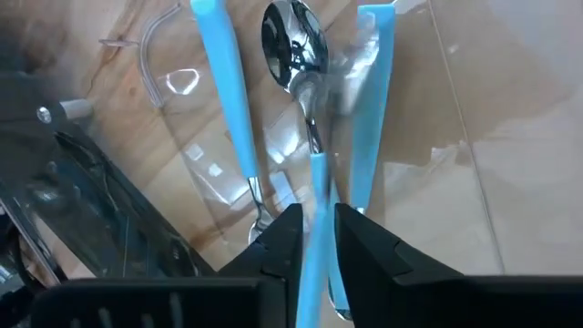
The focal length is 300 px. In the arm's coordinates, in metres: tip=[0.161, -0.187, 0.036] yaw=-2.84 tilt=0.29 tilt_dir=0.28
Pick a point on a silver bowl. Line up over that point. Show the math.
Silver bowl: at (293, 39)
Where the gripper would land: (337, 177)
Gap right in the image ~ -0.019 m
Gap up in the image ~ 0.064 m
Image right, in the arm's axes = (cos(yaw), sin(yaw)) = (cos(-2.84), sin(-2.84)) = (-0.955, -0.297)
Image up, in the arm's axes = (-sin(yaw), cos(yaw)) = (0.297, -0.955)
Move = gap right * image right + gap up * image up = -0.019 * (-0.955, -0.297) + 0.064 * (0.297, -0.955) = (0.037, -0.055) m
Goal = tip + move = (0.161, -0.187) + (0.037, -0.055) = (0.198, -0.242) m
Length of the move = sqrt(0.037**2 + (-0.055)**2) = 0.066 m
Lined up before the move (within 0.02 m)? 0.066 >= 0.02, so no
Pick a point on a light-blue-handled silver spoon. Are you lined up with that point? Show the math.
Light-blue-handled silver spoon: at (301, 83)
Where the gripper would land: (337, 177)
Gap right in the image ~ -0.016 m
Gap up in the image ~ 0.046 m
Image right, in the arm's axes = (cos(yaw), sin(yaw)) = (cos(-2.84), sin(-2.84)) = (-0.955, -0.297)
Image up, in the arm's axes = (-sin(yaw), cos(yaw)) = (0.297, -0.955)
Move = gap right * image right + gap up * image up = -0.016 * (-0.955, -0.297) + 0.046 * (0.297, -0.955) = (0.029, -0.039) m
Goal = tip + move = (0.161, -0.187) + (0.029, -0.039) = (0.190, -0.226) m
Length of the move = sqrt(0.029**2 + (-0.039)**2) = 0.049 m
Lined up (within 0.02 m)? 0.049 >= 0.02, so no
